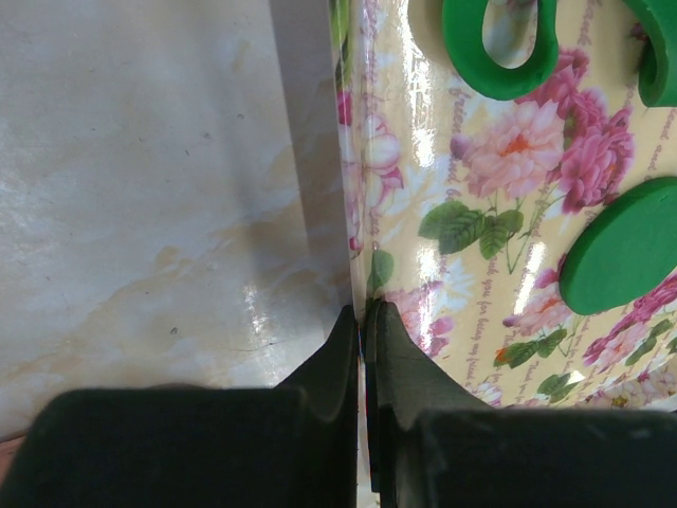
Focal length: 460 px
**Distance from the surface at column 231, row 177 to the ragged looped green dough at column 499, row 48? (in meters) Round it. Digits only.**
0.07

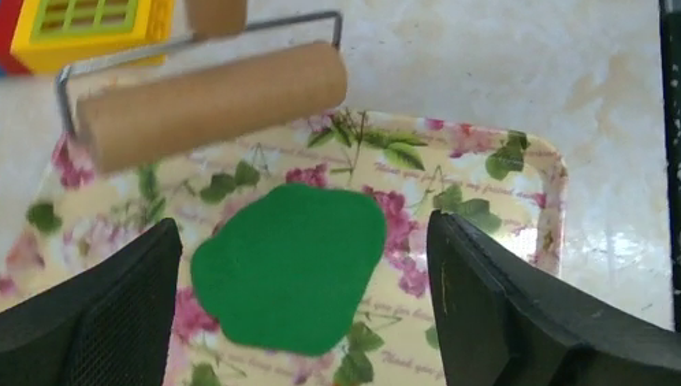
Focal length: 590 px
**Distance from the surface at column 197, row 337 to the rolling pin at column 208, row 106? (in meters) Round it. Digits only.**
0.15

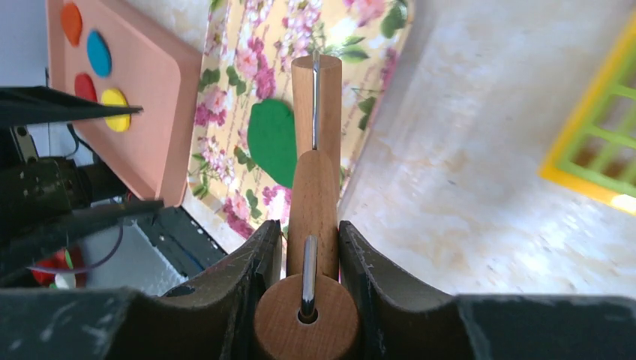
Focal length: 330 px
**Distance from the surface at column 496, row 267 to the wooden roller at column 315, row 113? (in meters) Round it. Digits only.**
0.19

